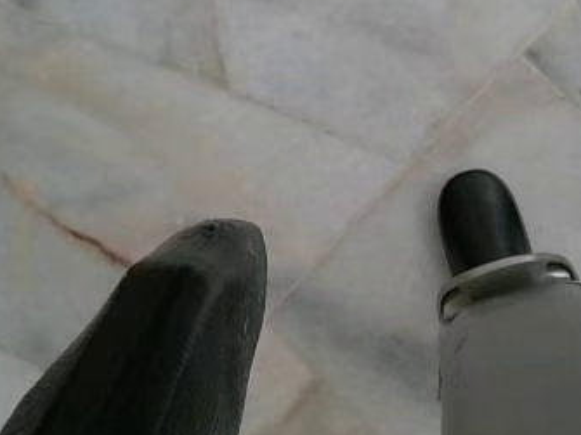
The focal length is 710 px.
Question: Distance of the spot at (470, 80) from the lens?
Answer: It's about 0.627 meters away.

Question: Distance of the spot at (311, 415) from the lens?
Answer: It's about 0.665 meters away.

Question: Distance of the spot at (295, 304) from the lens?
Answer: It's about 0.670 meters away.

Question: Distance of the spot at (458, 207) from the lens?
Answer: It's about 0.604 meters away.

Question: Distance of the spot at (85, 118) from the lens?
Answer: It's about 0.736 meters away.

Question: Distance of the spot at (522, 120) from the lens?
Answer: It's about 0.615 meters away.

